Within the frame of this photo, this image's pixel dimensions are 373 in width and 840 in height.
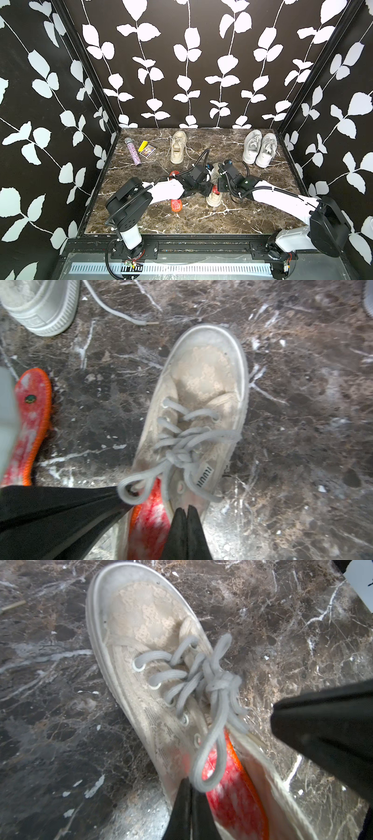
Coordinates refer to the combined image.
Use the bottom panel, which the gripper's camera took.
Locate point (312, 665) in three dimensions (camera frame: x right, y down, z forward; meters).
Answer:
(0.192, -0.049, 0.236)

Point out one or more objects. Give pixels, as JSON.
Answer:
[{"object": "red insole", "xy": [230, 790]}]

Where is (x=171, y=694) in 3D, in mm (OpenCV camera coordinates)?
(-9, -3, 97)

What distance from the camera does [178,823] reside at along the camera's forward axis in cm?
6.4

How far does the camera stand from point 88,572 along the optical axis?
16.5 centimetres

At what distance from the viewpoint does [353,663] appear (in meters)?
0.268

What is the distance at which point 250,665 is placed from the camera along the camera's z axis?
0.202 meters

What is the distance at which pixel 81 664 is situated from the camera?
0.145 meters

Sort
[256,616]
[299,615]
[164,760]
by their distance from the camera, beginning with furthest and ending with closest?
[299,615]
[256,616]
[164,760]

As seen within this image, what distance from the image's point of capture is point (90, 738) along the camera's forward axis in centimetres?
13.5

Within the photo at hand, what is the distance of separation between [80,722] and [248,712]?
0.562ft

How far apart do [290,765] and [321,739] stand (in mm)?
153

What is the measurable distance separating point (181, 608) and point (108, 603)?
5.7cm

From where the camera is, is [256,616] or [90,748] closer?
[90,748]

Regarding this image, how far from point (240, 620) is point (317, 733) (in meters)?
0.191

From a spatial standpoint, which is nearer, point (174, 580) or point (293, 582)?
point (174, 580)

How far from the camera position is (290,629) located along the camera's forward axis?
0.239 metres

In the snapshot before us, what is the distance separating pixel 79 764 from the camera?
0.425 ft
